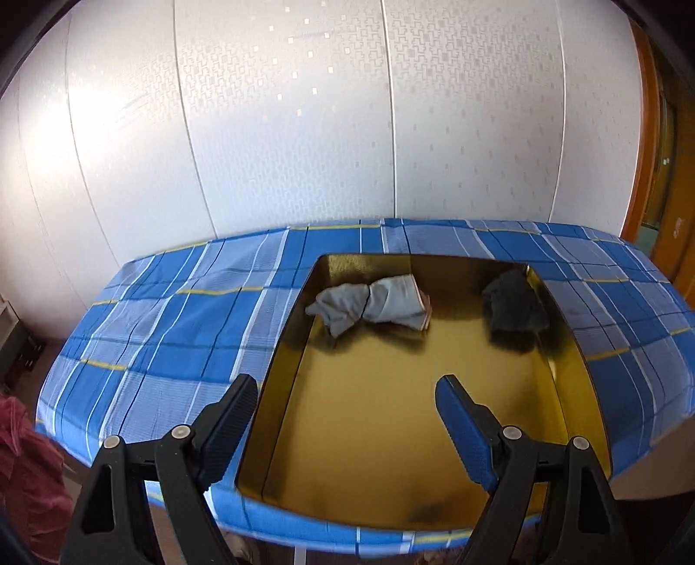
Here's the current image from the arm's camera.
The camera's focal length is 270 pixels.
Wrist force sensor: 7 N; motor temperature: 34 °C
<question>Along the viewing direction, how far away is the spot at pixel (279, 139)?</question>
<answer>39.8 cm</answer>
<question>Which is farther from the spot the photo was taken from, the spot at pixel (179, 447) or the spot at pixel (285, 345)?</question>
<answer>The spot at pixel (285, 345)</answer>
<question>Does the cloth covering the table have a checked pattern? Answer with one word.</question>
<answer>Yes</answer>
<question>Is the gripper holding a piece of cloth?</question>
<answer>No, the gripper isn't holding any cloth.</answer>
<question>From the camera, how far is the white panelled wall @ (304, 130)?</question>
<answer>38.8 cm</answer>
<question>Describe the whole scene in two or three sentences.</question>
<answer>A large, shallow gold-coloured tray sits on a table covered with a blue and white checked cloth. Two crumpled pieces of fabric, one light grey and one dark, lie near the far side of the tray. Behind the table is a pale, shiny panelled surface, and black gripper parts show at the bottom of the view.</answer>
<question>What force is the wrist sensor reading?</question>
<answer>7 N</answer>
<question>Report the depth value at the spot at pixel (220, 172).</question>
<answer>43.4 cm</answer>
